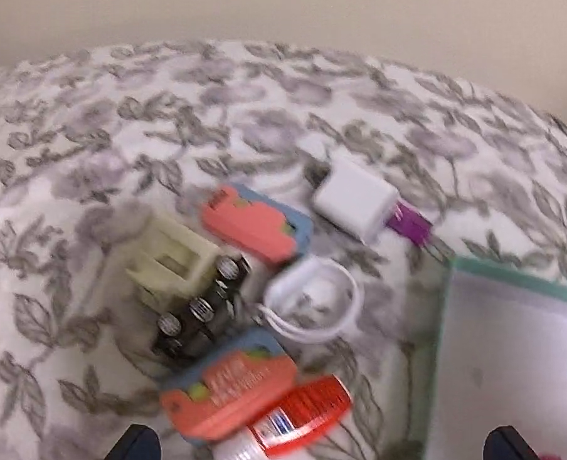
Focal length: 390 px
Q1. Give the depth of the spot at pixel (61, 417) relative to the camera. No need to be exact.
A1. 18 cm

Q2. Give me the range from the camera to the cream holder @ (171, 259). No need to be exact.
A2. 22 cm

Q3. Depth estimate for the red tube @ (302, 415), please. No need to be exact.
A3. 17 cm

